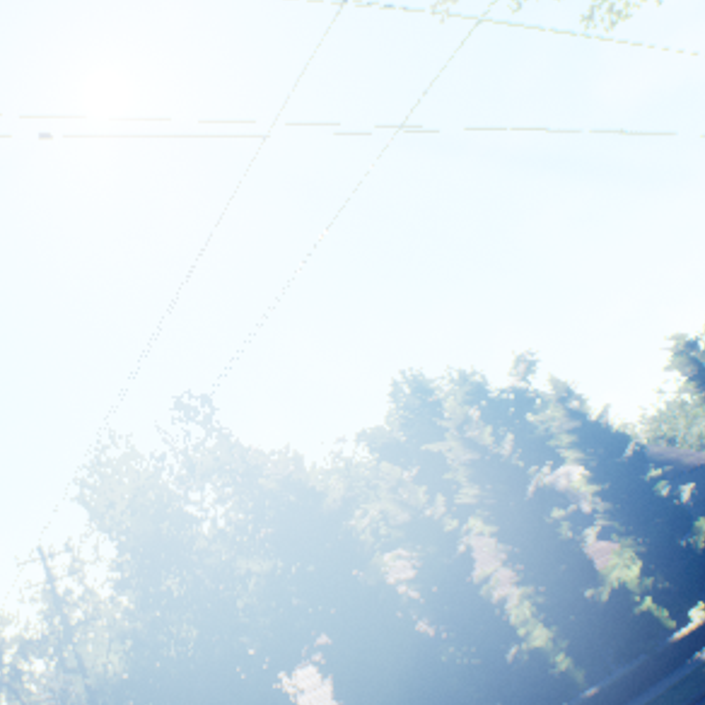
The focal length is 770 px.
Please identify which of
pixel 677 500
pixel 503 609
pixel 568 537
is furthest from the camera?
pixel 677 500

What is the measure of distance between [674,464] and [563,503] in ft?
48.9

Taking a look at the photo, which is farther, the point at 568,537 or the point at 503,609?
the point at 568,537

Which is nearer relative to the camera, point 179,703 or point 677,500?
point 179,703

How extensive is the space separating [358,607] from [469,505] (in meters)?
55.7

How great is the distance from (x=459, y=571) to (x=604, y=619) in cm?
538

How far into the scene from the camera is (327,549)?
22259mm

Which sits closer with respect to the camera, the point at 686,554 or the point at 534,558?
the point at 534,558

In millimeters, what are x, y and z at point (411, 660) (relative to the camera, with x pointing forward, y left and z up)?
(22385, -1396, -8705)

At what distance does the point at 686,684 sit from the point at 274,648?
1155 centimetres

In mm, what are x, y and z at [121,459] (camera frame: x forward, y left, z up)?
(23766, 7537, -3486)

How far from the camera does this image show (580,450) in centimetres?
3370

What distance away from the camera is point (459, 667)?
21241 millimetres

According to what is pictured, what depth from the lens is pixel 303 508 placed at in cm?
2325

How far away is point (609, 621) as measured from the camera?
26.4m

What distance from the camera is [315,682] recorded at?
3631cm

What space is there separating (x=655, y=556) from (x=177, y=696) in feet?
62.6

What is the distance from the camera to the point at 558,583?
27454 mm

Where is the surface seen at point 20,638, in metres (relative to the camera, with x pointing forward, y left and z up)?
(43.98, 20.55, -17.72)

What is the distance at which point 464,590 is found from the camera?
25.1 m

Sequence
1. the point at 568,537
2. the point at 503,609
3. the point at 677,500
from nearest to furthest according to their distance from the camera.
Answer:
the point at 503,609 < the point at 568,537 < the point at 677,500

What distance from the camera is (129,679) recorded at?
24.1 metres

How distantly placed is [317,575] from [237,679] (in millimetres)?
4659
